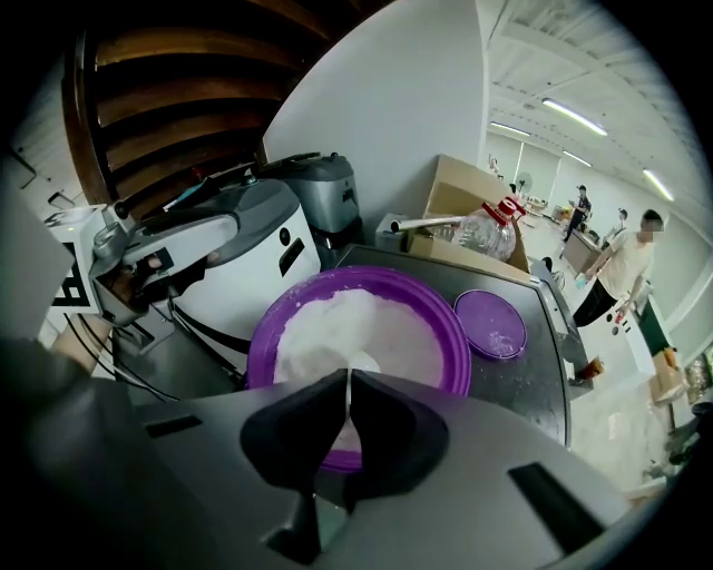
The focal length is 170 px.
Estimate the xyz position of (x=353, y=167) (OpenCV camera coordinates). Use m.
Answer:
(0.010, -0.926, 1.118)

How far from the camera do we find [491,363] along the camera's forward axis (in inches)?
9.03

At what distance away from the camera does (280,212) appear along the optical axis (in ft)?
1.415

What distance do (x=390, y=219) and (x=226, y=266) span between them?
0.998m

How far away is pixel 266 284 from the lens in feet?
1.363

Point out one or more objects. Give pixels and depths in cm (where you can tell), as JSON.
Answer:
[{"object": "powder", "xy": [334, 323], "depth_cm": 17.2}, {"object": "purple tub", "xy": [263, 340], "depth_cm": 13.2}, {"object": "white scoop", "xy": [361, 363]}]

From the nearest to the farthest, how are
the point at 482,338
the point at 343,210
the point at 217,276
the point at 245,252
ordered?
1. the point at 482,338
2. the point at 217,276
3. the point at 245,252
4. the point at 343,210

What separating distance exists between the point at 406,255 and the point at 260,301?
420mm

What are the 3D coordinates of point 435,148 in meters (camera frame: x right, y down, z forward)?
(0.542, -0.923, 0.848)

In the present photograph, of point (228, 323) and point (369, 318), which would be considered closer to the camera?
point (369, 318)

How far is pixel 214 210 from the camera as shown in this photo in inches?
11.60

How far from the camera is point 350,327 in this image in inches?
6.71

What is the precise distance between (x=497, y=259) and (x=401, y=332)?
2.043 feet

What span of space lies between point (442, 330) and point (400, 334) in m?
0.041

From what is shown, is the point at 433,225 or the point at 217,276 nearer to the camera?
the point at 217,276

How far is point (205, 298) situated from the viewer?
1.073 ft

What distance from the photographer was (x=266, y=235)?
390 mm

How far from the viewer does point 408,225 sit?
1.739 feet
